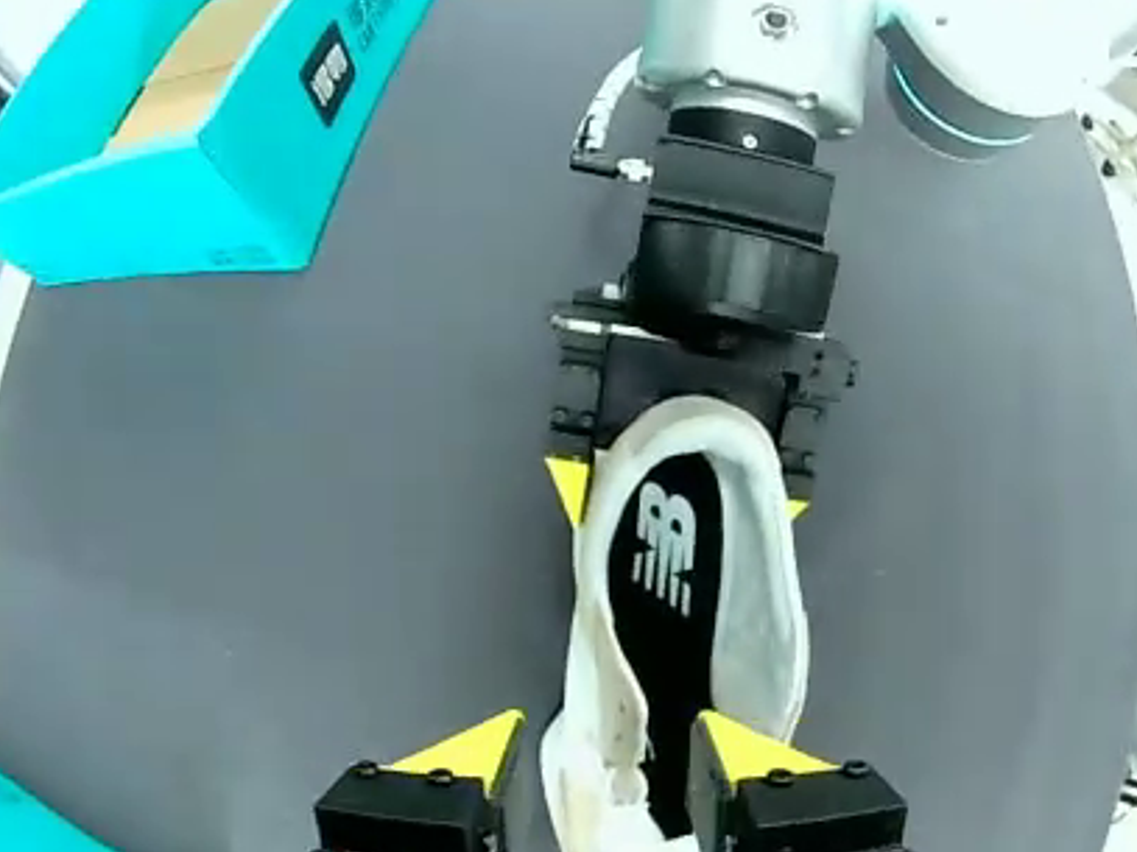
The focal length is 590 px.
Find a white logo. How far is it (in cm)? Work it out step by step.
Position in the image: (663, 518)
Endpoints: (659, 599), (669, 496)
Span in pixels = √((669 − 659)² + (599 − 496)²) = 103 px
Actual span ≈ 4.7 cm
Depth = focal length × actual span ÷ span in pixels = 590 × 4.7 ÷ 103 = 26.9 cm
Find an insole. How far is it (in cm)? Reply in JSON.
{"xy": [663, 574], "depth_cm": 26.8}
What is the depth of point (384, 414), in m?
0.307
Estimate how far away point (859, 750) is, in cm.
30.0
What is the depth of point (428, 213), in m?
0.325
